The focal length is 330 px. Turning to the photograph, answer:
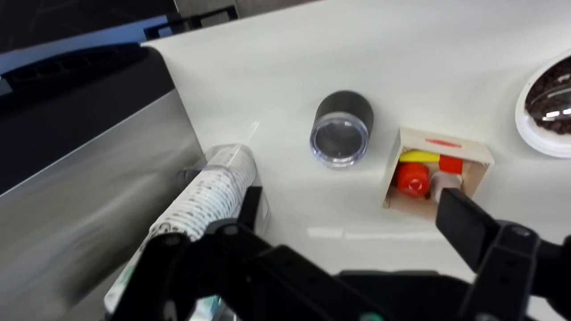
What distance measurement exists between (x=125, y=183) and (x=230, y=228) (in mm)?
442

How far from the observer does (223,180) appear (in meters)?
0.51

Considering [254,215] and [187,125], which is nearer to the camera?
[254,215]

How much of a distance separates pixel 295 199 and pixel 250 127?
0.17 meters

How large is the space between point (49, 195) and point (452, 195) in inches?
17.36

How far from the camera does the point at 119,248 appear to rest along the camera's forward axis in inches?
18.98

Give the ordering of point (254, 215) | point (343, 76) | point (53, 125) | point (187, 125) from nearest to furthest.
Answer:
point (254, 215) → point (53, 125) → point (343, 76) → point (187, 125)

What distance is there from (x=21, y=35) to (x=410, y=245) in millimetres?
2009

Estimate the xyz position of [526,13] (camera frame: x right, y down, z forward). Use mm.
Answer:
(288, -179, 395)

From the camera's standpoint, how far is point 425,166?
0.50 m

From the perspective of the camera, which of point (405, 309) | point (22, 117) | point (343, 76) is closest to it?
point (405, 309)

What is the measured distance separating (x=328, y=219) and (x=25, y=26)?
182.8cm

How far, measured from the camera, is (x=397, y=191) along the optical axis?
1.710 ft

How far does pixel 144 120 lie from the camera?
0.53 meters

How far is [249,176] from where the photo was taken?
0.59 meters

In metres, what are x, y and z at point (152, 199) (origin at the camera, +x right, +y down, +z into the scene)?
(-0.223, 0.064, 0.542)

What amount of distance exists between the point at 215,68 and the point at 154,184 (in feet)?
0.72

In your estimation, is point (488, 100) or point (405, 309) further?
point (488, 100)

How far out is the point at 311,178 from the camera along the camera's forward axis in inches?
23.55

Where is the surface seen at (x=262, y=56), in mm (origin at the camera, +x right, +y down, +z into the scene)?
(-39, -164, 513)

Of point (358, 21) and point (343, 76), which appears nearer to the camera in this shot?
point (358, 21)

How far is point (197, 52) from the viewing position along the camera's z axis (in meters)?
0.54

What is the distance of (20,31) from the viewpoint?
1.61m
